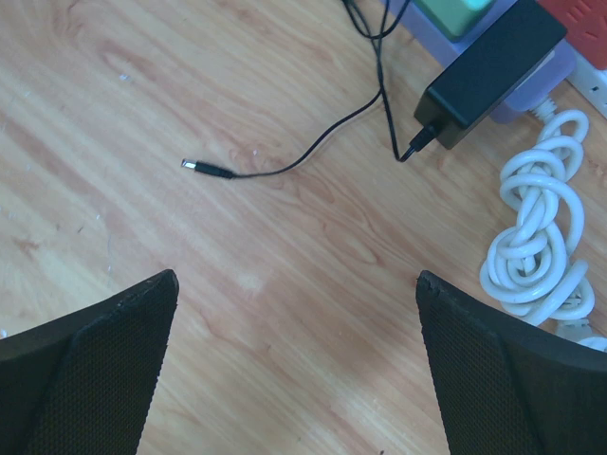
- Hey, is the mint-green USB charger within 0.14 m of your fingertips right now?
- no
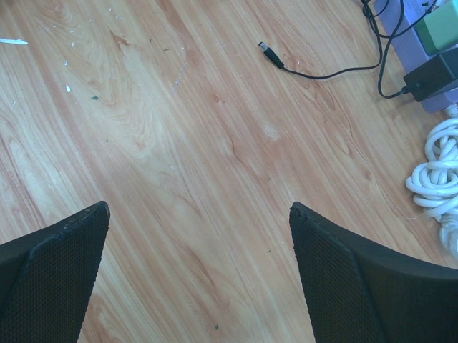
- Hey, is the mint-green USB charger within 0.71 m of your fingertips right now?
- yes
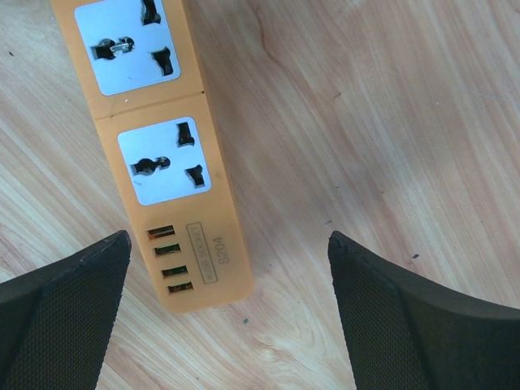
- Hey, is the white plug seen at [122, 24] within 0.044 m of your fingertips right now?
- no
